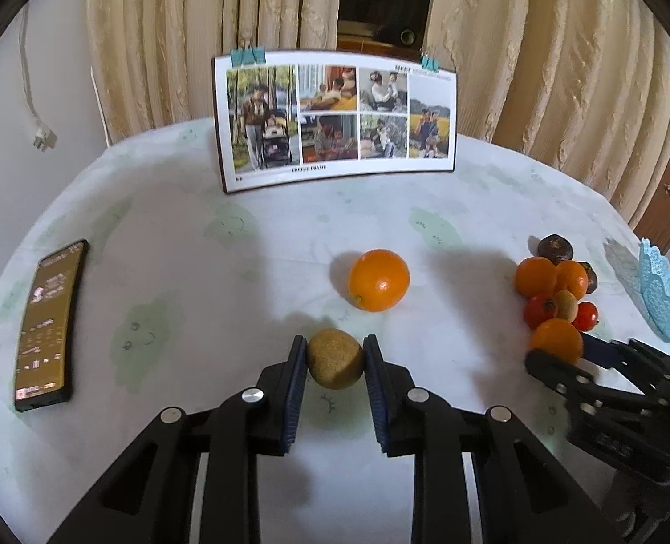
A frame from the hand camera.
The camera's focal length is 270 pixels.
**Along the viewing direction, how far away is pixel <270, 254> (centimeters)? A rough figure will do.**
About 20cm.

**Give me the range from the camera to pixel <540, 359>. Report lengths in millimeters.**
Depth: 131mm.

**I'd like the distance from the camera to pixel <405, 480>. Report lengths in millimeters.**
I'd estimate 102mm.

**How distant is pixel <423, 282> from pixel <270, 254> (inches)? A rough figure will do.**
That's roughly 4in.

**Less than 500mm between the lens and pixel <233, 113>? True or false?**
true

